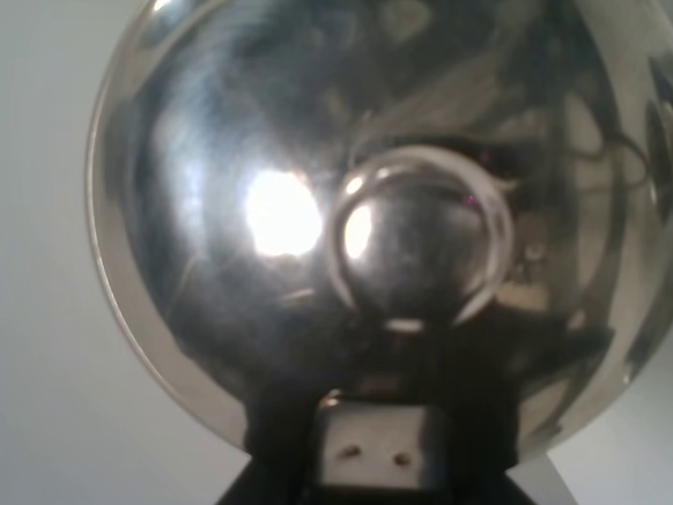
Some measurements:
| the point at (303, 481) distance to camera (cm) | 9.3 |
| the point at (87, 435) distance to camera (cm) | 31.3 |
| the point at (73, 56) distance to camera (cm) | 28.2 |
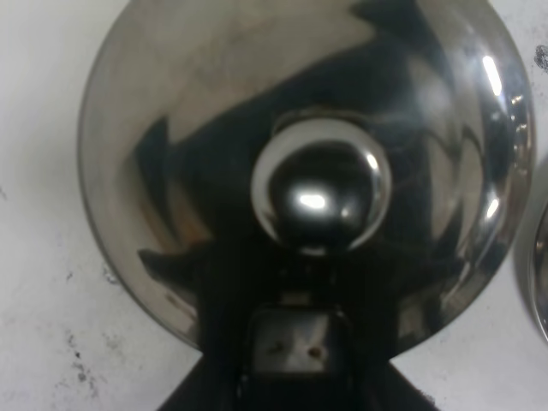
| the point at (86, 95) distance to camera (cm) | 18.0 |
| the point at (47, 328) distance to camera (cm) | 18.1 |
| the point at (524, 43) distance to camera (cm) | 17.5 |
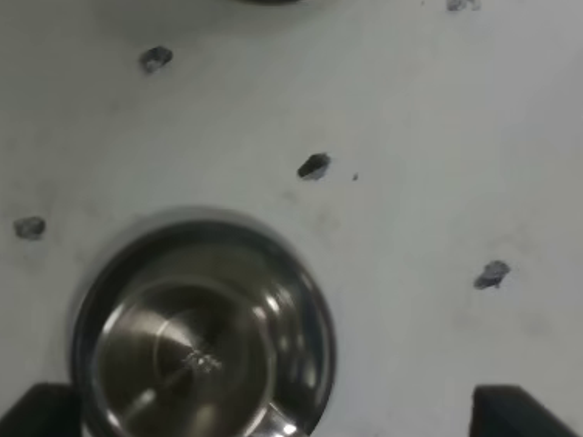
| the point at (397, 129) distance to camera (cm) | 33.5 |
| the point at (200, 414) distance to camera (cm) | 30.9 |
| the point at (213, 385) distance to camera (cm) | 32.0 |
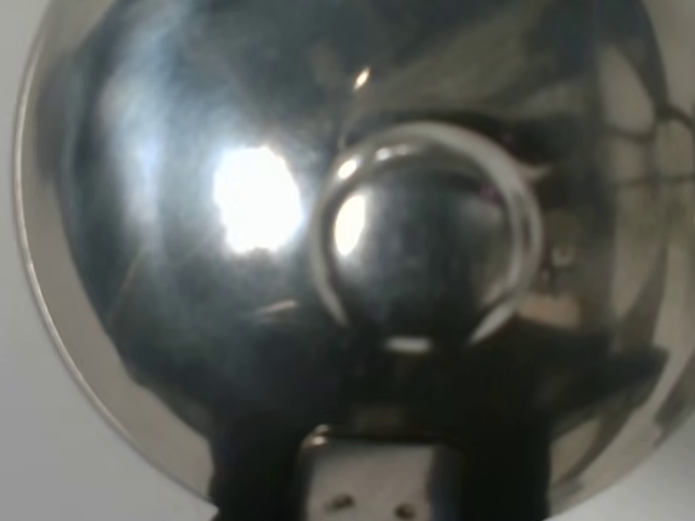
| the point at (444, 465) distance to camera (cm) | 9.4 |
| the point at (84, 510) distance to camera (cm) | 28.3 |
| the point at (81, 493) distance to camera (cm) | 28.3 |
